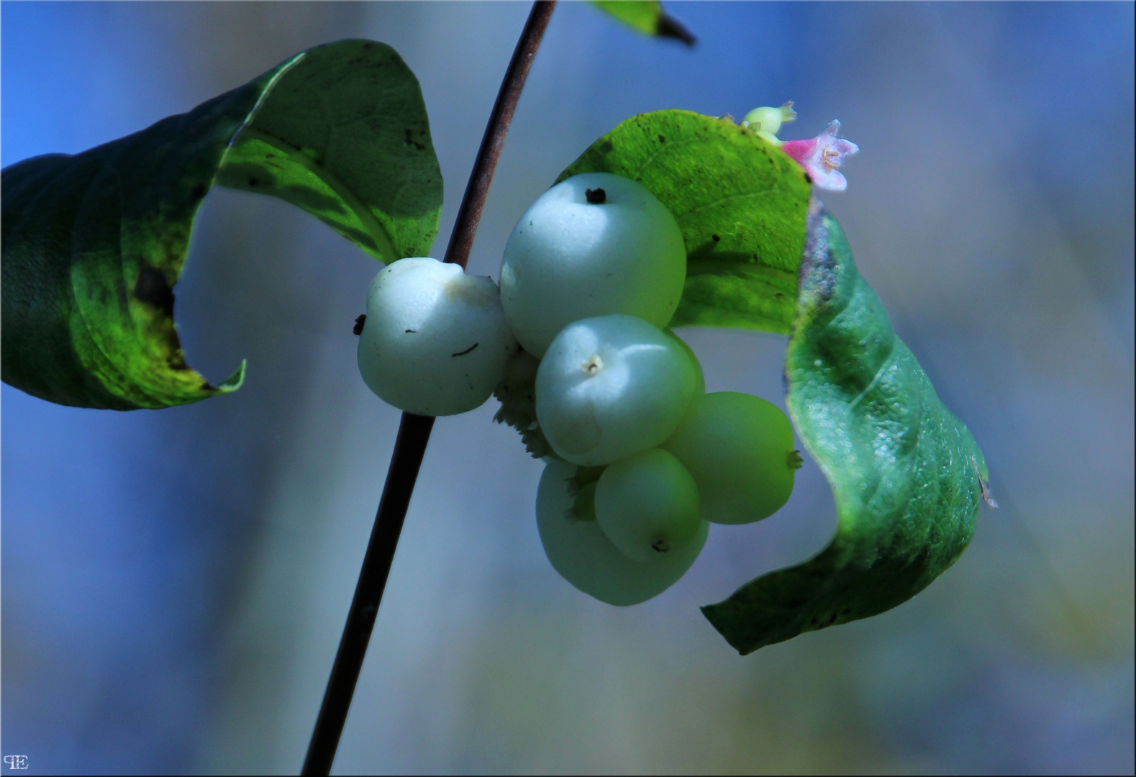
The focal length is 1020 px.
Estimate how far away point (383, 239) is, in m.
0.078
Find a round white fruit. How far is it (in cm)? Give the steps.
Location: (590, 259)
Edges: (501, 296), (676, 223)
Size in pixels = √((676 − 501)² + (296 − 223)²) = 190 px
Real size ≈ 1.2 cm
Distance = focal length × real size / size in pixels = 1020 × 1.2 / 190 = 6.4 cm
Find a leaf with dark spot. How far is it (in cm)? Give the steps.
Location: (717, 213)
Edges: (647, 115), (792, 319)
Size in pixels = √((792 − 647)² + (319 − 115)²) = 250 px
Real size ≈ 1.7 cm
Distance = focal length × real size / size in pixels = 1020 × 1.7 / 250 = 6.9 cm
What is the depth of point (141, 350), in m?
0.063
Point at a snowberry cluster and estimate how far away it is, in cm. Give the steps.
Location: (588, 384)
Edges: (434, 261), (714, 520)
Size in pixels = √((714 − 434)² + (520 − 261)²) = 381 px
Real size ≈ 2.3 cm
Distance = focal length × real size / size in pixels = 1020 × 2.3 / 381 = 6.2 cm
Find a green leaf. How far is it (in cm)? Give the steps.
Location: (862, 460)
Edges: (818, 201), (849, 620)
Size in pixels = √((849 − 818)² + (620 − 201)²) = 420 px
Real size ≈ 2.4 cm
Distance = focal length × real size / size in pixels = 1020 × 2.4 / 420 = 5.8 cm
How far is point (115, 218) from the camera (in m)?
0.065
